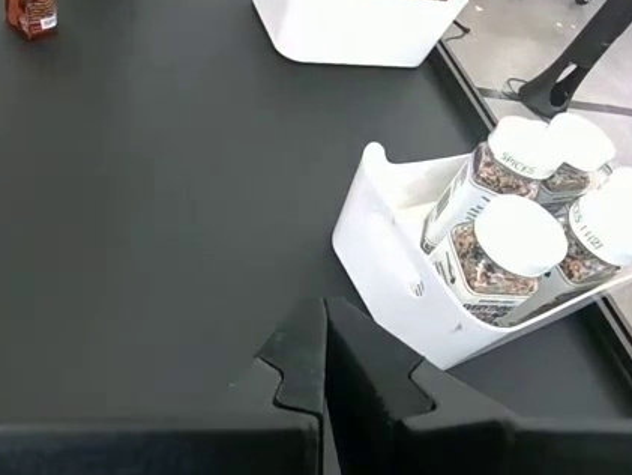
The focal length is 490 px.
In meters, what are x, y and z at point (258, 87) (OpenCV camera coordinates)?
(-0.053, -0.137, 0.443)

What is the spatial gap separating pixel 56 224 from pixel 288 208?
161 millimetres

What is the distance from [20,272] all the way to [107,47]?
0.232 m

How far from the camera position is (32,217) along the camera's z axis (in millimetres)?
289

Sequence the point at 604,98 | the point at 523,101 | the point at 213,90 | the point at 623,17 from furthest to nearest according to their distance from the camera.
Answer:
the point at 604,98 → the point at 523,101 → the point at 623,17 → the point at 213,90

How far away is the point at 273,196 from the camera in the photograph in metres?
0.369

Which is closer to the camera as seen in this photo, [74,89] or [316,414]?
[316,414]

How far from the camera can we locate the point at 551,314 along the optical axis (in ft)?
0.999

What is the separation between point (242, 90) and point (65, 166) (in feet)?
0.572

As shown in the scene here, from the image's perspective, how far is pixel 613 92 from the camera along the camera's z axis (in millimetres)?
2572

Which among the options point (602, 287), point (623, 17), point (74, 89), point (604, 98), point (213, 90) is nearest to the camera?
point (602, 287)

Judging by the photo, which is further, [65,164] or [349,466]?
[65,164]

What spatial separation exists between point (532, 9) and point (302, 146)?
3.219m

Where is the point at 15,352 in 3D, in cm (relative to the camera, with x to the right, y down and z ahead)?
(-15.7, 6.0, 24.2)

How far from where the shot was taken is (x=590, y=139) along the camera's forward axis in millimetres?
345

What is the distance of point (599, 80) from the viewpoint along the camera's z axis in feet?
8.564

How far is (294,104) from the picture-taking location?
17.51 inches

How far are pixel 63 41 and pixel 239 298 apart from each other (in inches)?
10.80

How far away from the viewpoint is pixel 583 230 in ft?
0.940

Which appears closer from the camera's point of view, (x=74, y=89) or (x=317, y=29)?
(x=74, y=89)

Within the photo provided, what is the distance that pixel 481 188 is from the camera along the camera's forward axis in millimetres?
320

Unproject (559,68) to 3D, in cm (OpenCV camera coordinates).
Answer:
(106.4, -74.5, 221.9)

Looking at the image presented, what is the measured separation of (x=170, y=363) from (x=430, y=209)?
0.240 meters
